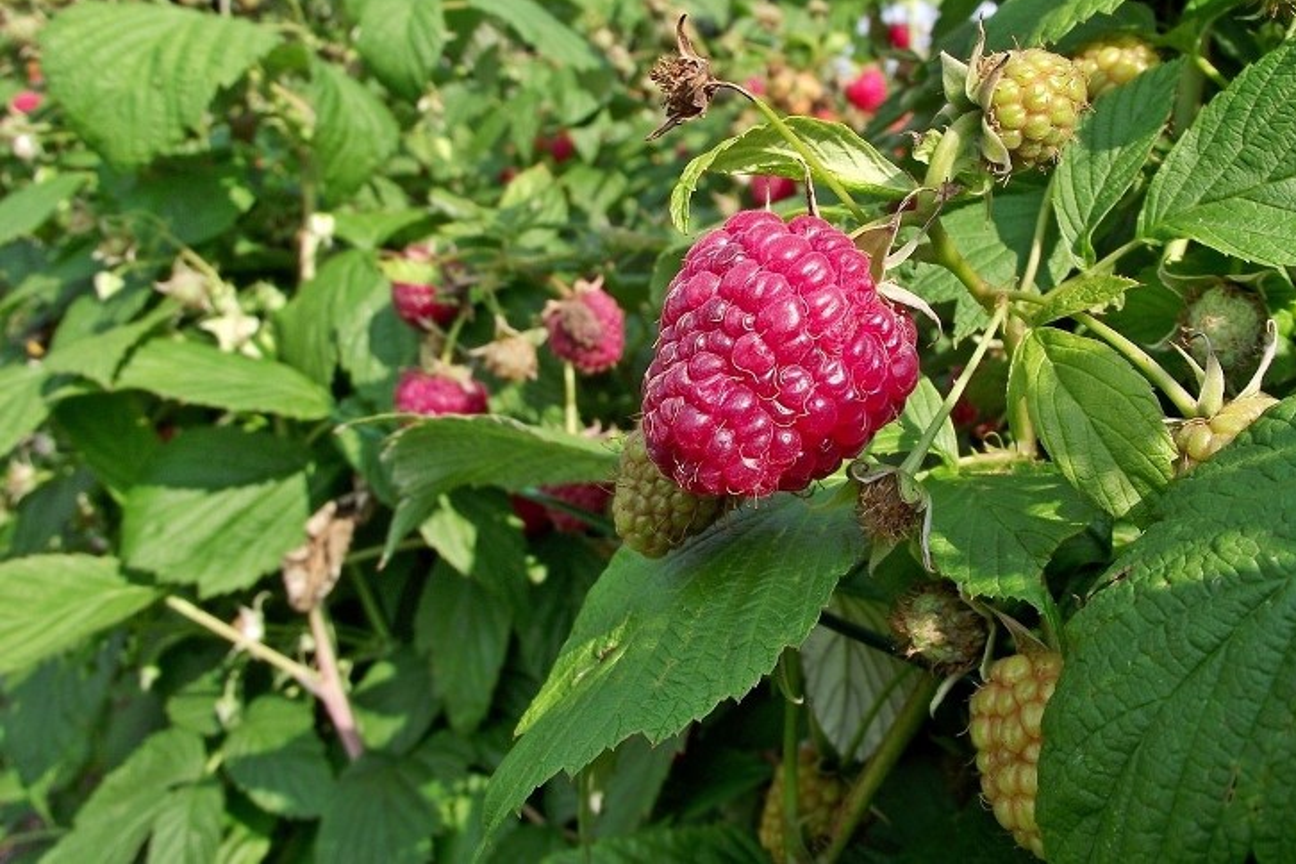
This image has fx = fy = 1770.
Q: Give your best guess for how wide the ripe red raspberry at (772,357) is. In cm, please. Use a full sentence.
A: A grasp on the ripe red raspberry at (772,357) requires a jaw opening of about 2.2 cm.
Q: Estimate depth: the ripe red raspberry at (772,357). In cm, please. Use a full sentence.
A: The ripe red raspberry at (772,357) lies at roughly 15.1 cm from the camera.
